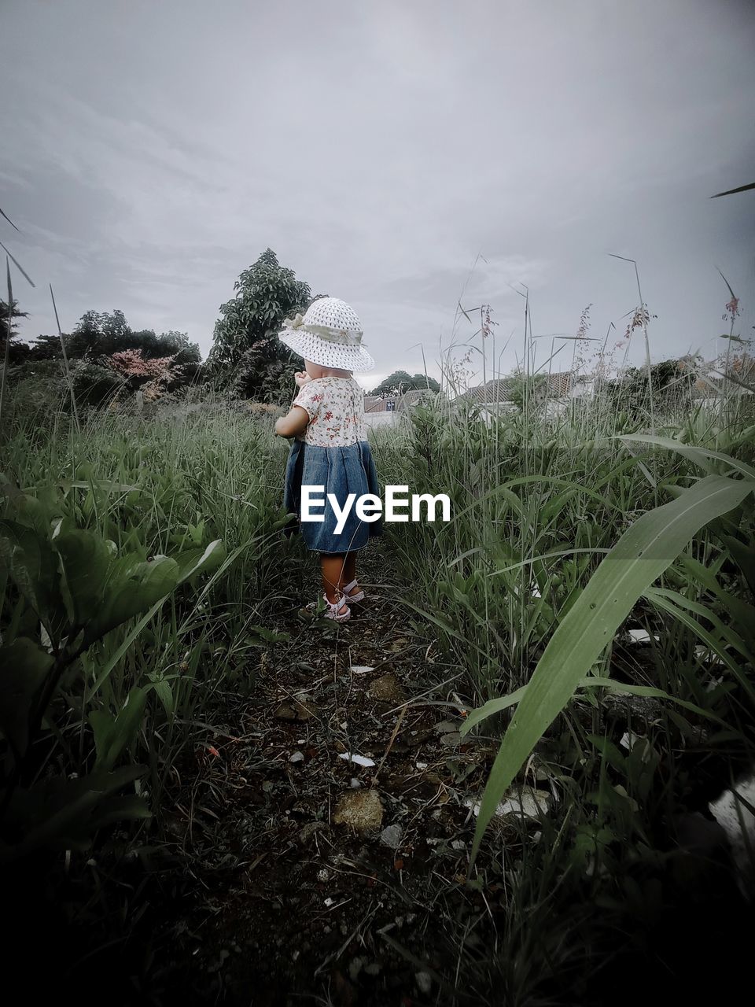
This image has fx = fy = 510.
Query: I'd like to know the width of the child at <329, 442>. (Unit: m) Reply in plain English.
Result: Roughly 0.21 meters.
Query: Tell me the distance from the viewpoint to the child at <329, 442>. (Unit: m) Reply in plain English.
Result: Looks like 1.29 meters.
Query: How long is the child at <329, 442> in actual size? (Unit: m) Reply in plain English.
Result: About 0.82 meters, I think.
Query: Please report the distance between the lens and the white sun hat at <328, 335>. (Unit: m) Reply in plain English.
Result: About 1.33 meters from the camera.
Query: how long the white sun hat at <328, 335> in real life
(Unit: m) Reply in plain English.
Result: My estimate is 0.25 meters.
